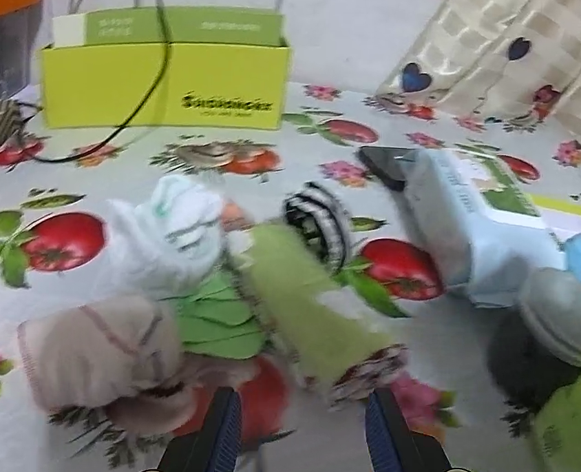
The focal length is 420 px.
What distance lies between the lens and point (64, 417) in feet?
0.56

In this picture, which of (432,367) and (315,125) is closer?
(432,367)

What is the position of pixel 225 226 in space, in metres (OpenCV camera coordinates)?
(-0.040, -0.006, 0.258)

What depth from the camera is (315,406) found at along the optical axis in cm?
19.8

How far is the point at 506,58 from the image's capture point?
1.739ft

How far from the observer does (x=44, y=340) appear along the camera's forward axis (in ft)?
0.51

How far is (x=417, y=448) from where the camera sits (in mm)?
83

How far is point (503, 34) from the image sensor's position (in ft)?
1.65

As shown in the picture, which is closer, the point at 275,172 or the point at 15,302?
the point at 15,302

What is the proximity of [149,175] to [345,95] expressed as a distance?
36.3 centimetres

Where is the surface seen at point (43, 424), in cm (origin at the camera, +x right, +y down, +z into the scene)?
(-12.1, 8.6, 16.4)

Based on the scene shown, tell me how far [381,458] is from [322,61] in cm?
59.6

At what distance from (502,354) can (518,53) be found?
503 millimetres

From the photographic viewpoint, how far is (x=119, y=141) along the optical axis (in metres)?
0.40

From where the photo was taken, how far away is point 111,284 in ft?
0.80

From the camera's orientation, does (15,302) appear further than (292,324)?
Yes

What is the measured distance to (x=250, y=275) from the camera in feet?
0.72

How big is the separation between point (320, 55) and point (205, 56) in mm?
245

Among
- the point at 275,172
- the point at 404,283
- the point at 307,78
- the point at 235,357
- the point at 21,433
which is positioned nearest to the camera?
the point at 21,433

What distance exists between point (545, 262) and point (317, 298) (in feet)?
0.53

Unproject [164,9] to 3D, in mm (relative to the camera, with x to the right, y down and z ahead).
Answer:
(-125, -230, 369)

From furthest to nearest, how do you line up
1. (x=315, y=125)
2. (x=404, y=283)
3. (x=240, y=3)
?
(x=240, y=3), (x=315, y=125), (x=404, y=283)

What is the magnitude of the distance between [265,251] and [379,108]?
1.454 feet
